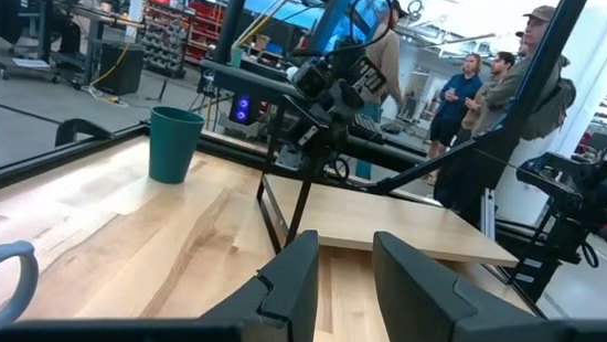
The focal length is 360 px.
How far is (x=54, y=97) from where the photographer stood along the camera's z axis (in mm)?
2579

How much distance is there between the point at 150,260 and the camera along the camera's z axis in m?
0.37

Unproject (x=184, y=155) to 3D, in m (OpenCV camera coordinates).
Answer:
(-0.182, -0.024, 0.557)

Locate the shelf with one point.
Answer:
(400,230)

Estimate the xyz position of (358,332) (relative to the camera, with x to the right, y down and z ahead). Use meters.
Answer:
(0.052, 0.154, 0.333)

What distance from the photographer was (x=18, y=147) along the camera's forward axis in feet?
6.16

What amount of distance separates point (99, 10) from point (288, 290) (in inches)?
162.12

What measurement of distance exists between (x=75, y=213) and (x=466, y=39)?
4.17 m

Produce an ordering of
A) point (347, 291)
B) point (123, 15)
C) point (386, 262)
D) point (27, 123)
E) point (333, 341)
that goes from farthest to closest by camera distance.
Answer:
point (123, 15) > point (27, 123) > point (347, 291) > point (333, 341) > point (386, 262)

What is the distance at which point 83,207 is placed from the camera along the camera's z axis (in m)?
0.42

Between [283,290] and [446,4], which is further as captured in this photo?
[446,4]

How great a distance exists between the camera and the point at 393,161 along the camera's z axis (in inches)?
29.98

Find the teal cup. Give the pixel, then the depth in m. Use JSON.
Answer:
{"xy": [173, 146], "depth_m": 0.542}

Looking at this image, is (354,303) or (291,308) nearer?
(291,308)

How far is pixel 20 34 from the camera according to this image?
9.976 ft

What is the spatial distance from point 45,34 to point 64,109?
3.932 ft

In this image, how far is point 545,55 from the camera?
665 millimetres

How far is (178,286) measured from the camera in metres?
0.35

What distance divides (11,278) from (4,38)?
364.3 centimetres
